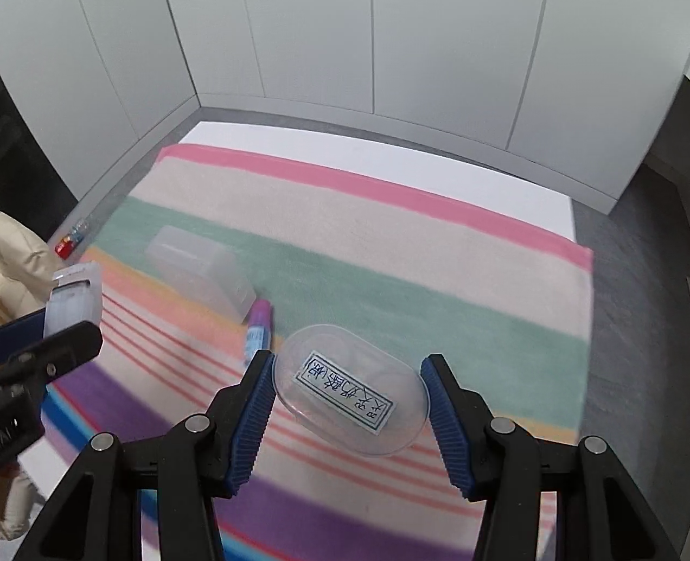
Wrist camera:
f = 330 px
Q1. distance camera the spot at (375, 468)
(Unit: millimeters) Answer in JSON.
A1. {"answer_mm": 211}

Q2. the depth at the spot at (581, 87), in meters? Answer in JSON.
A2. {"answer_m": 0.625}

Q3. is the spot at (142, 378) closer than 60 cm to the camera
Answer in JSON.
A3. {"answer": true}

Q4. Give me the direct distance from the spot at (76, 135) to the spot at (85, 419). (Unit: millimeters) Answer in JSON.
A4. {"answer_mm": 1171}

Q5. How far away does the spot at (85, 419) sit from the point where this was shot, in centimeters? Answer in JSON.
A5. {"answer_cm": 22.6}

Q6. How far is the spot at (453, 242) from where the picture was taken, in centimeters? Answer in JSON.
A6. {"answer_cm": 30.7}

